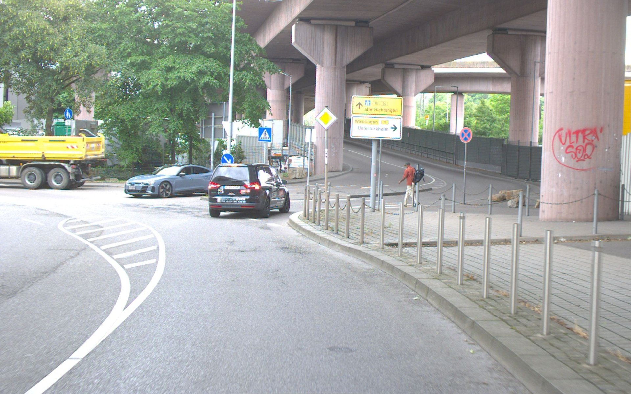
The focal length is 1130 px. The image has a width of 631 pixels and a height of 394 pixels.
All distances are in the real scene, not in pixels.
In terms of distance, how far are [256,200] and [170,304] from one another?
840 inches

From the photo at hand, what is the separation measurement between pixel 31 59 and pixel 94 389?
54.8 meters

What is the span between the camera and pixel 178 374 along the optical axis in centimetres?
859

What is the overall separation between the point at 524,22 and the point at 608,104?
155ft

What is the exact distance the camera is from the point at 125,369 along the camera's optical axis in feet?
29.0

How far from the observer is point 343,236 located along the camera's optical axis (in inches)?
942

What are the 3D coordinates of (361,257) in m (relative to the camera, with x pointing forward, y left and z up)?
(20.68, -0.88, -1.18)

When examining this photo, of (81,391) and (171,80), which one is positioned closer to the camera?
(81,391)

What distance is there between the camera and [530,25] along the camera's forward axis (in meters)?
75.7

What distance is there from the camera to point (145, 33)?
62.1 m

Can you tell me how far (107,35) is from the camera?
62290 mm

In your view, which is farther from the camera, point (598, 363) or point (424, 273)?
point (424, 273)

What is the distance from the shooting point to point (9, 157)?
55537mm

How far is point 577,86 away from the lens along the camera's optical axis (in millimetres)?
28029

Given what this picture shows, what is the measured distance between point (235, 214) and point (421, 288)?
21.2 m

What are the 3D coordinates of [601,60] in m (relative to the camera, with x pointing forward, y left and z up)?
(27.80, -7.10, 3.26)

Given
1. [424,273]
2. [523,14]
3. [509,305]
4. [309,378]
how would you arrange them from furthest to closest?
[523,14]
[424,273]
[509,305]
[309,378]

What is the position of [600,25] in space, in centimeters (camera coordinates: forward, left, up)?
(2780, -710, 410)

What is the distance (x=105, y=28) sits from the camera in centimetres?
6238

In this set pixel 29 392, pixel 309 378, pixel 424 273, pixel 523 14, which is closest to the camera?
pixel 29 392

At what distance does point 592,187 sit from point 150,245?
11.4 metres

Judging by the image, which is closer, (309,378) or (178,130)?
(309,378)

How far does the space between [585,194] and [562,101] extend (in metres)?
2.40
